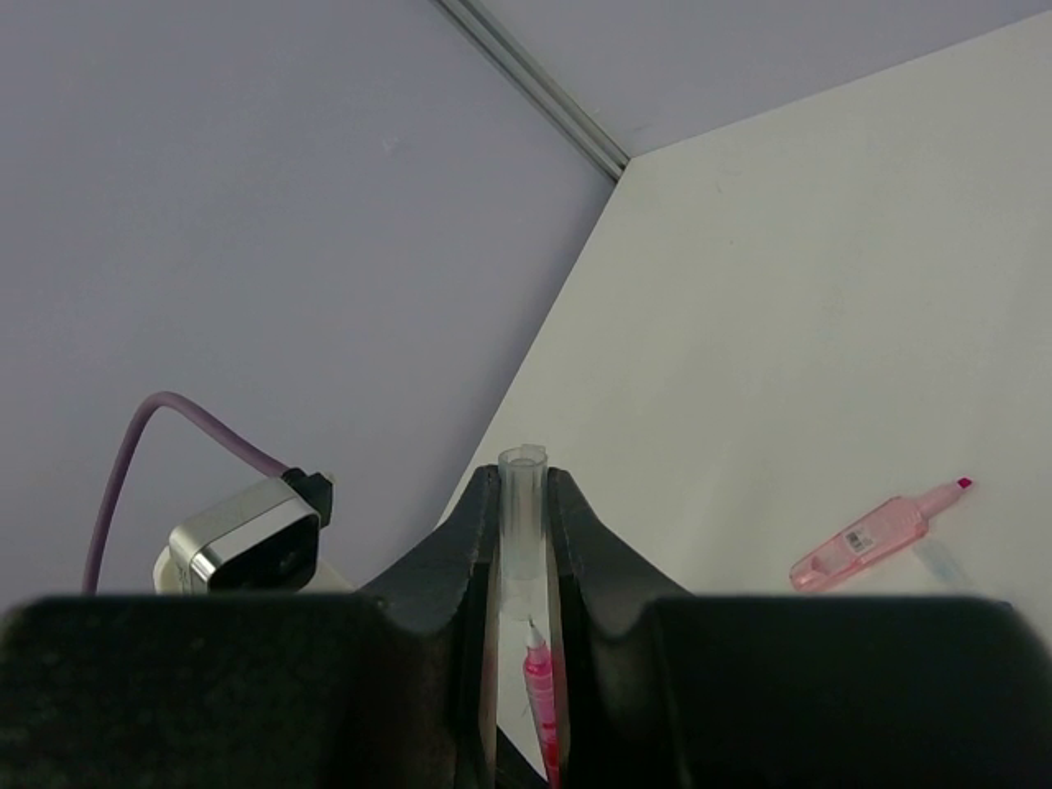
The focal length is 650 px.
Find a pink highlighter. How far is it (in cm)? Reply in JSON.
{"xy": [896, 525], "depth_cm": 37.0}
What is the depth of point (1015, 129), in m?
0.464
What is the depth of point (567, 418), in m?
0.691
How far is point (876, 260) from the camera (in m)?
0.494
